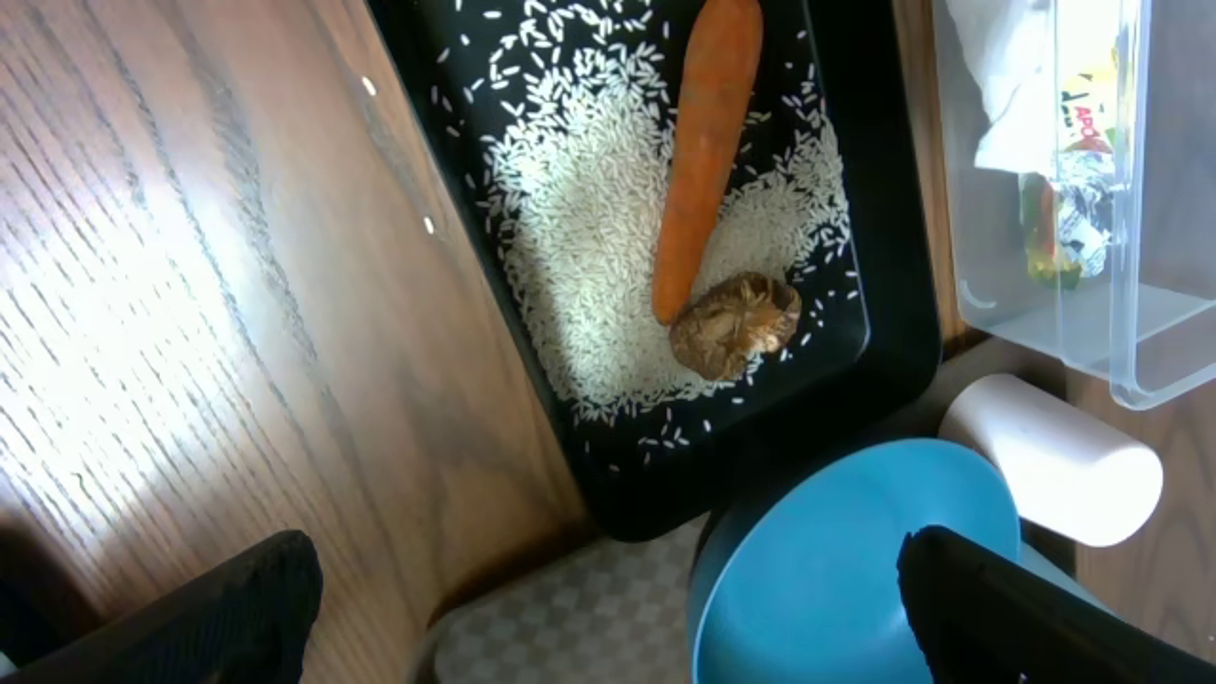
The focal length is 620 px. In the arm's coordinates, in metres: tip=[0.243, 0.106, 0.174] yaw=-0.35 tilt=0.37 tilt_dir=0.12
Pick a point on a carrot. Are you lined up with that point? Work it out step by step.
Carrot: at (728, 31)
Going straight down, the gripper lands at: (468, 303)
Error right in the picture ≈ 0.100 m
Error up in the picture ≈ 0.108 m
Picture right, in the arm's axes = (cos(yaw), sin(yaw)) = (cos(-0.35), sin(-0.35)) = (0.939, -0.343)
Picture up, in the arm's axes = (-sin(yaw), cos(yaw)) = (0.343, 0.939)
Move = error right × picture right + error up × picture up = 0.100 × (0.939, -0.343) + 0.108 × (0.343, 0.939) = (0.131, 0.067) m
Goal = tip + move = (0.243, 0.106) + (0.131, 0.067) = (0.374, 0.173) m
Length of the move = √(0.131² + 0.067²) = 0.147 m
Lined up (within 0.02 m)? 0.147 ≥ 0.02, so no
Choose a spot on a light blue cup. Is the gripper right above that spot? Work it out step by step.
Light blue cup: at (795, 607)
Going straight down, the gripper lands at: (468, 303)
Error right in the picture ≈ 0.182 m
Error up in the picture ≈ -0.199 m
Picture right, in the arm's axes = (cos(yaw), sin(yaw)) = (cos(-0.35), sin(-0.35)) = (0.939, -0.343)
Picture up, in the arm's axes = (-sin(yaw), cos(yaw)) = (0.343, 0.939)
Move = error right × picture right + error up × picture up = 0.182 × (0.939, -0.343) + (-0.199) × (0.343, 0.939) = (0.103, -0.249) m
Goal = tip + move = (0.243, 0.106) + (0.103, -0.249) = (0.346, -0.143) m
Length of the move = √(0.103² + (-0.249)²) = 0.269 m
Lined up (within 0.02 m)? 0.269 ≥ 0.02, so no
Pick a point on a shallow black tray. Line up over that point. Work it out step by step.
Shallow black tray: at (821, 396)
Going straight down, the gripper lands at: (468, 303)
Error right in the picture ≈ 0.179 m
Error up in the picture ≈ -0.059 m
Picture right, in the arm's axes = (cos(yaw), sin(yaw)) = (cos(-0.35), sin(-0.35)) = (0.939, -0.343)
Picture up, in the arm's axes = (-sin(yaw), cos(yaw)) = (0.343, 0.939)
Move = error right × picture right + error up × picture up = 0.179 × (0.939, -0.343) + (-0.059) × (0.343, 0.939) = (0.148, -0.117) m
Goal = tip + move = (0.243, 0.106) + (0.148, -0.117) = (0.391, -0.011) m
Length of the move = √(0.148² + (-0.117)²) = 0.189 m
Lined up before moving (within 0.02 m)? 0.189 ≥ 0.02, so no
